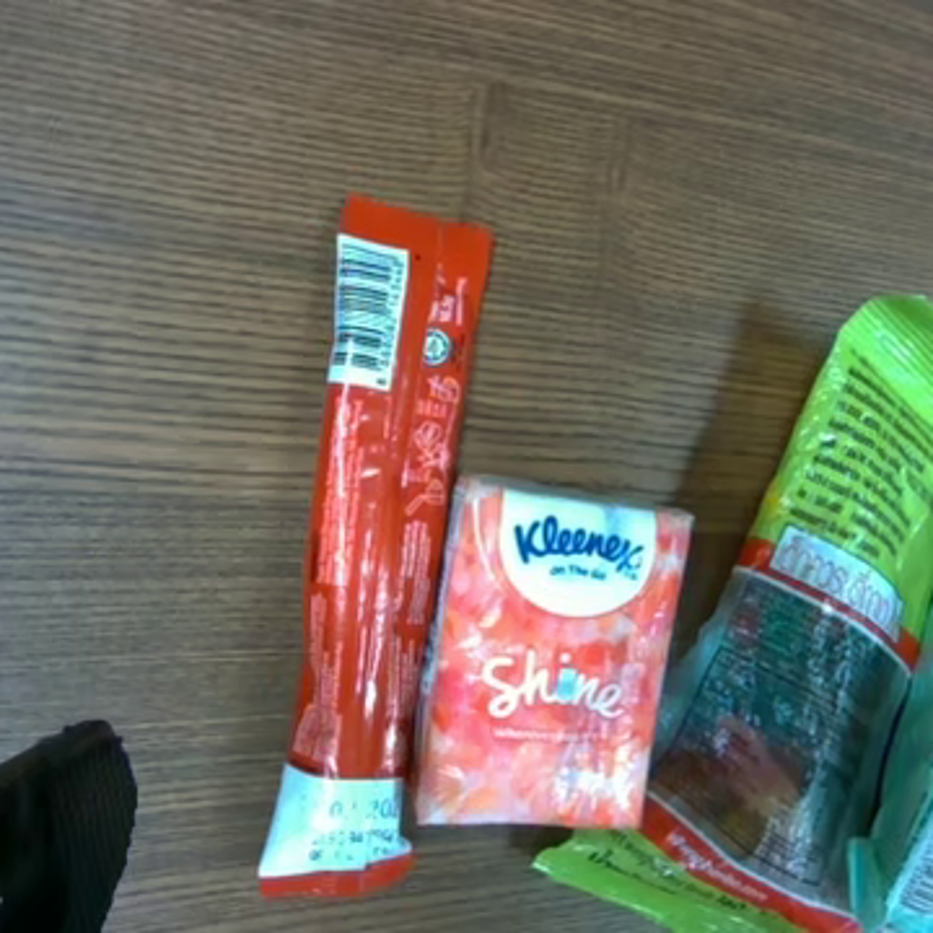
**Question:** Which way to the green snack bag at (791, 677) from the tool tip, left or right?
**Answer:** right

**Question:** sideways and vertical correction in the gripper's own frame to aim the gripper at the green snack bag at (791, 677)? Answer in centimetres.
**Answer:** right 5.9 centimetres, then down 6.5 centimetres

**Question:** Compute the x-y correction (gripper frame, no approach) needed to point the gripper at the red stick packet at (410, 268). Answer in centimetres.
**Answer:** left 3.2 centimetres, then up 3.0 centimetres

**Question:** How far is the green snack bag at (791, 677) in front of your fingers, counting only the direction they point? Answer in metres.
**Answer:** 0.093 metres

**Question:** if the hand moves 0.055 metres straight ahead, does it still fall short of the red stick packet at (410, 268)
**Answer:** yes

